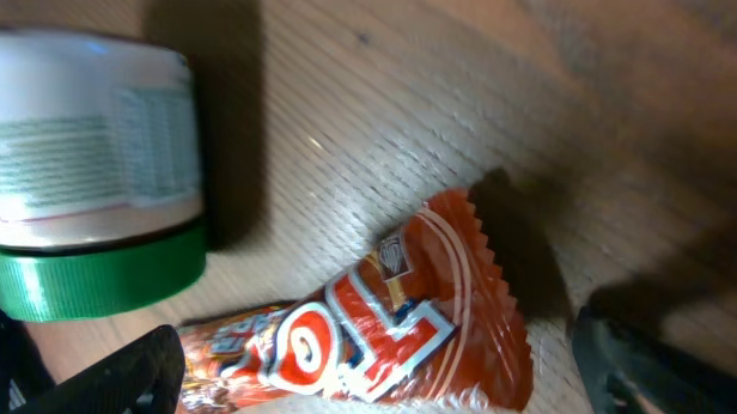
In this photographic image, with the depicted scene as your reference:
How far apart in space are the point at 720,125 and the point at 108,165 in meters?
0.15

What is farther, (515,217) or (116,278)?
(116,278)

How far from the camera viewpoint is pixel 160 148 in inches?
4.85

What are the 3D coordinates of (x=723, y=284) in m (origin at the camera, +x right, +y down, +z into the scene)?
(0.073, 0.016, 0.079)

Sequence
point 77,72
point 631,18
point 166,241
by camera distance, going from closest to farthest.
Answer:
point 631,18, point 77,72, point 166,241

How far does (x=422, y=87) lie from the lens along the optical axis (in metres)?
0.10

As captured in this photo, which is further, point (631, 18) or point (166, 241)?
point (166, 241)

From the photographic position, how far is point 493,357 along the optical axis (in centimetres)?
8.8

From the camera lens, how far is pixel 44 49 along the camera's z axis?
0.331ft

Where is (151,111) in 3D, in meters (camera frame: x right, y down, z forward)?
(-0.067, -0.029, 0.119)

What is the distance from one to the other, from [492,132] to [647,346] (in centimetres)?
5.6

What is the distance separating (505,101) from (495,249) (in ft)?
0.12

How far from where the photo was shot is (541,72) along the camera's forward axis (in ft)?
0.29

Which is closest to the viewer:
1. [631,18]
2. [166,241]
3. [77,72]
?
[631,18]

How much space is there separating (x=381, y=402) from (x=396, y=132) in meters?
0.07

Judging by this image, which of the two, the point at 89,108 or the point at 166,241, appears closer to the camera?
the point at 89,108

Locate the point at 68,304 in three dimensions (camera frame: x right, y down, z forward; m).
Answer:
(-0.090, 0.029, 0.116)

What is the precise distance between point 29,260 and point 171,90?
6.4 centimetres

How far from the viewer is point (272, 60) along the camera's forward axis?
0.13 metres

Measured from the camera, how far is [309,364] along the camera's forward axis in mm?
108

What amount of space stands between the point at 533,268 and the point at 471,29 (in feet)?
0.20

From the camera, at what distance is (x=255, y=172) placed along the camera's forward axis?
14.3 centimetres

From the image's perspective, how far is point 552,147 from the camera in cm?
9.1
